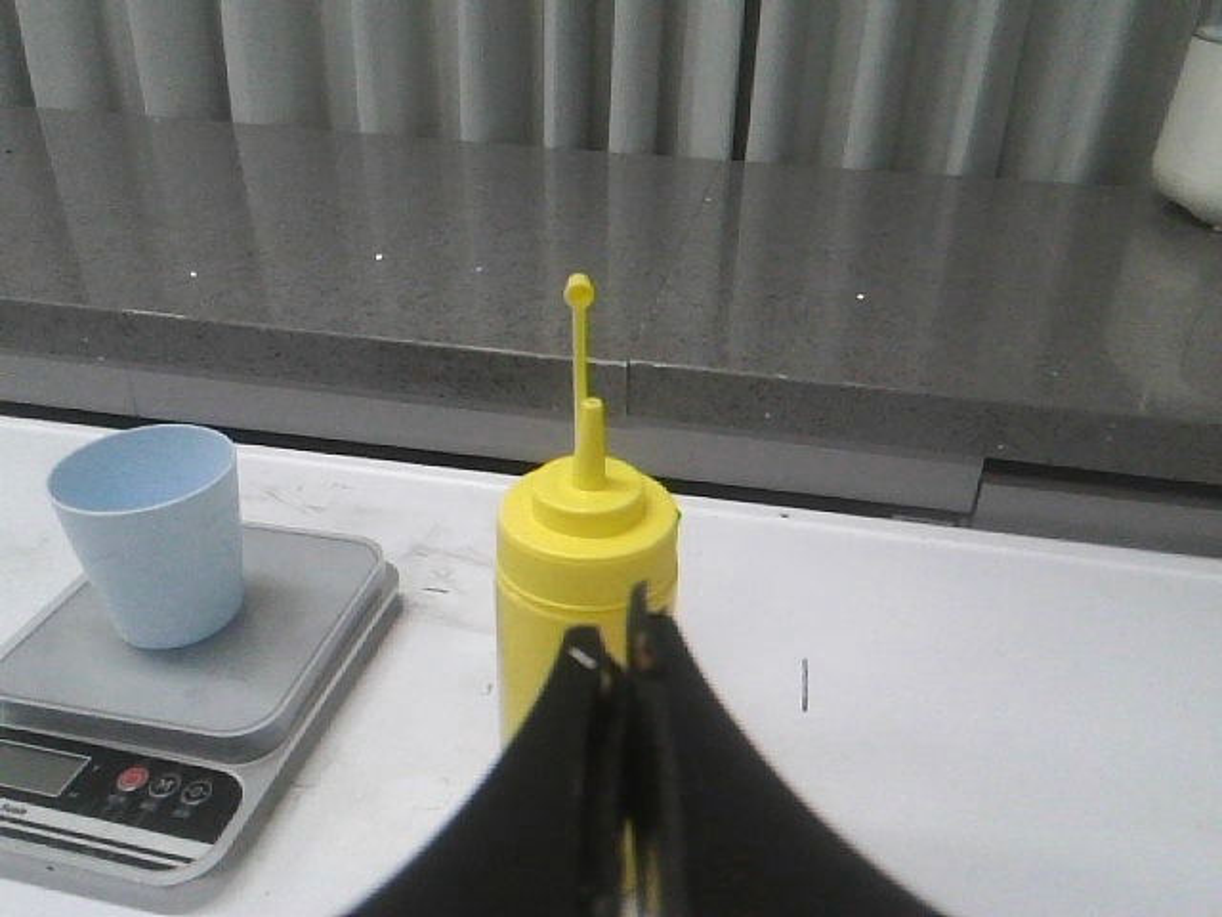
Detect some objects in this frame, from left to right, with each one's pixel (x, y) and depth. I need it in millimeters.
silver digital kitchen scale: [130, 776]; 386 mm
light blue cup: [149, 514]; 383 mm
yellow squeeze bottle: [579, 530]; 297 mm

